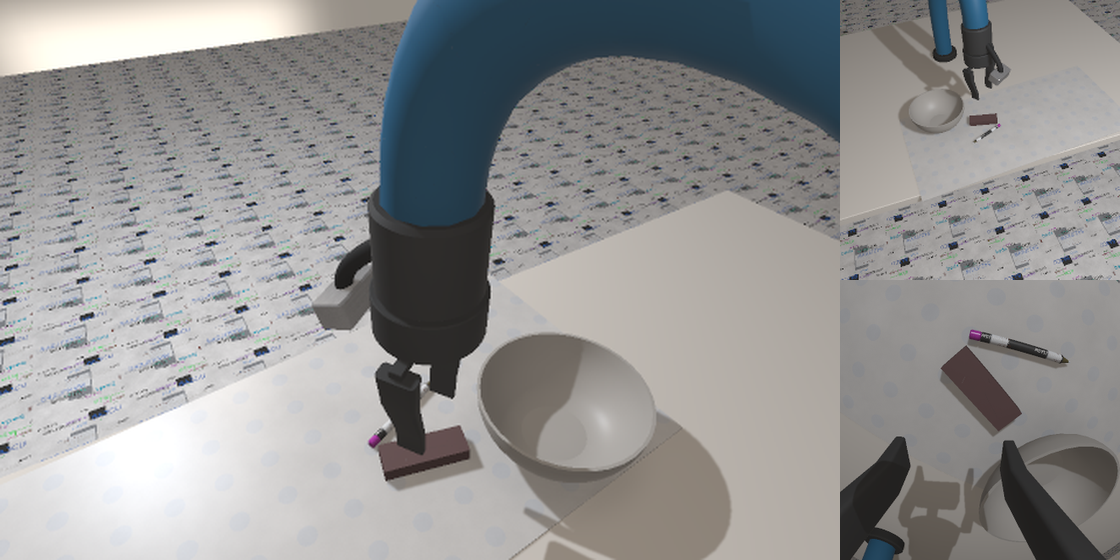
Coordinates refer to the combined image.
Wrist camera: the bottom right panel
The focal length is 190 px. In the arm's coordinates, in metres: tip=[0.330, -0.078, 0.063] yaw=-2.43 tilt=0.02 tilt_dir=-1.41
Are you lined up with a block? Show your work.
Block: pixel (981, 388)
Going straight down, the gripper lands at: (962, 399)
Error right in the picture ≈ 0.018 m
Error up in the picture ≈ 0.016 m
Picture right, in the arm's axes = (cos(yaw), sin(yaw)) = (cos(-2.43), sin(-2.43)) = (-0.757, -0.653)
Picture up, in the arm's axes = (-sin(yaw), cos(yaw)) = (0.653, -0.757)
Move = error right × picture right + error up × picture up = 0.018 × (-0.757, -0.653) + 0.016 × (0.653, -0.757) = (-0.003, -0.024) m
Target = tip + move = (0.330, -0.078) + (-0.003, -0.024) = (0.327, -0.102) m
Length of the move = √((-0.003)² + (-0.024)²) = 0.024 m
Lined up (within 0.02 m)? 0.024 ≥ 0.02, so no
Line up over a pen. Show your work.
Pen: pixel (1017, 346)
Going straight down, the gripper lands at: (962, 399)
Error right in the picture ≈ 0.049 m
Error up in the picture ≈ 0.054 m
Picture right, in the arm's axes = (cos(yaw), sin(yaw)) = (cos(-2.43), sin(-2.43)) = (-0.757, -0.653)
Picture up, in the arm's axes = (-sin(yaw), cos(yaw)) = (0.653, -0.757)
Move = error right × picture right + error up × picture up = 0.049 × (-0.757, -0.653) + 0.054 × (0.653, -0.757) = (-0.002, -0.073) m
Target = tip + move = (0.330, -0.078) + (-0.002, -0.073) = (0.328, -0.151) m
Length of the move = √((-0.002)² + (-0.073)²) = 0.073 m
Already lined up (within 0.02 m)? 0.073 ≥ 0.02, so no
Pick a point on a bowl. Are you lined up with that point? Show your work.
Bowl: pixel (1060, 476)
Going straight down, the gripper lands at: (962, 399)
Error right in the picture ≈ 0.129 m
Error up in the picture ≈ -0.107 m
Picture right, in the arm's axes = (cos(yaw), sin(yaw)) = (cos(-2.43), sin(-2.43)) = (-0.757, -0.653)
Picture up, in the arm's axes = (-sin(yaw), cos(yaw)) = (0.653, -0.757)
Move = error right × picture right + error up × picture up = 0.129 × (-0.757, -0.653) + (-0.107) × (0.653, -0.757) = (-0.168, -0.003) m
Target = tip + move = (0.330, -0.078) + (-0.168, -0.003) = (0.162, -0.081) m
Length of the move = √((-0.168)² + (-0.003)²) = 0.168 m
Lined up (within 0.02 m)? 0.168 ≥ 0.02, so no
